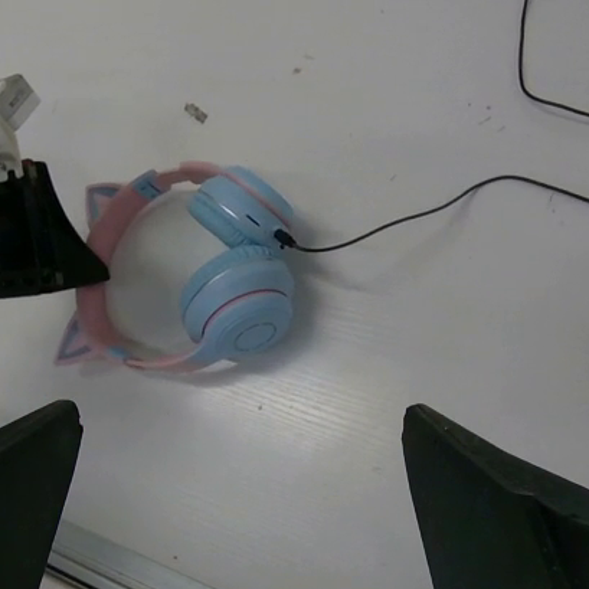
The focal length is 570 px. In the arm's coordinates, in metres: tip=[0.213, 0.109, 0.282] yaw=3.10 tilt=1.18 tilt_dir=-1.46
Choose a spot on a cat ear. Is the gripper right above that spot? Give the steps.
Cat ear: at (77, 349)
Spot straight below the gripper: (388, 473)
Error right in the image ≈ -0.262 m
Error up in the image ≈ 0.109 m
Image right, in the arm's axes = (cos(yaw), sin(yaw)) = (cos(3.10), sin(3.10)) = (-0.999, 0.042)
Image up, in the arm's axes = (-sin(yaw), cos(yaw)) = (-0.042, -0.999)
Move = error right × image right + error up × image up = -0.262 × (-0.999, 0.042) + 0.109 × (-0.042, -0.999) = (0.257, -0.120) m
Goal = tip + move = (0.213, 0.109) + (0.257, -0.120) = (0.470, -0.011) m
Length of the move = √(0.257² + (-0.120)²) = 0.284 m
Lined up (within 0.02 m)? 0.284 ≥ 0.02, so no
